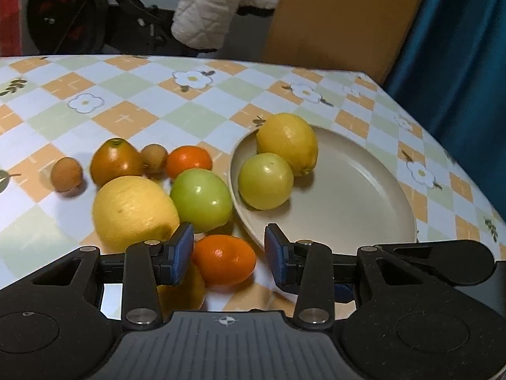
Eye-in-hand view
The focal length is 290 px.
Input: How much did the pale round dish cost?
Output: I can't tell what the dish cost from the photo.
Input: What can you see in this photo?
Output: I can see yellow, green and orange fruits, small round brown items, a pale round dish, a checkered floral tablecloth, a blue curtain and a black gripper.
Input: Looking at the yellow-green fruit at 266,181, how wide is it? (Unit: centimetres) Roughly is fine. Return JSON.
Output: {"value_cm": 5}
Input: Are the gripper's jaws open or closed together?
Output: The gripper's jaws are open, with a gap between them.
Input: Which is at a greater distance from the camera, the lemon at 287,142 or the big yellow fruit at 135,211? Return JSON.
Output: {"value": "lemon"}
Input: distance from camera to the object at 86,1? (Unit: centimetres) Roughly is fine. Return JSON.
Output: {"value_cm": 90}
